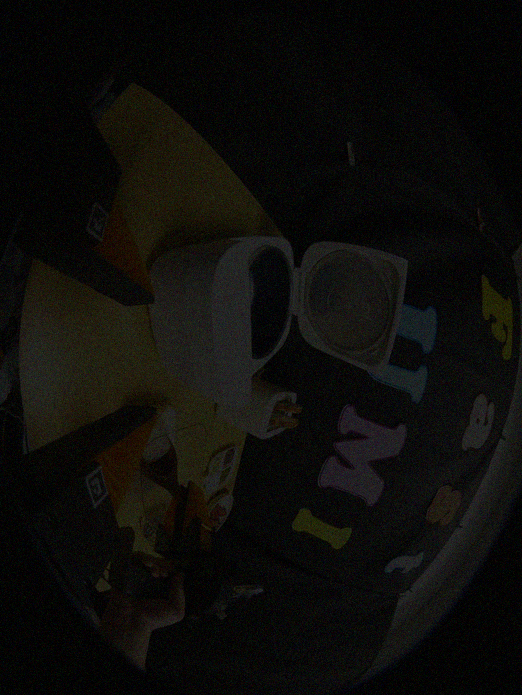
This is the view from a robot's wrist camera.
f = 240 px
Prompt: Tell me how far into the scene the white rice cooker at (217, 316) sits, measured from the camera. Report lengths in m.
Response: about 0.242 m

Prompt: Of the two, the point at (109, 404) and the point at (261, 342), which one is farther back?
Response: the point at (261, 342)

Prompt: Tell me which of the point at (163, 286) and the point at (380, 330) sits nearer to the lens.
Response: the point at (163, 286)

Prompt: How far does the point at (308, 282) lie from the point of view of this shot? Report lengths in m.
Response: about 0.459 m

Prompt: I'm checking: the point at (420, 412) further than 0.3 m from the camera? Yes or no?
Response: yes

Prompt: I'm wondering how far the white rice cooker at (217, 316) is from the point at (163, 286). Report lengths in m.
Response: about 0.111 m

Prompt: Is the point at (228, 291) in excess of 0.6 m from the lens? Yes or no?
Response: no

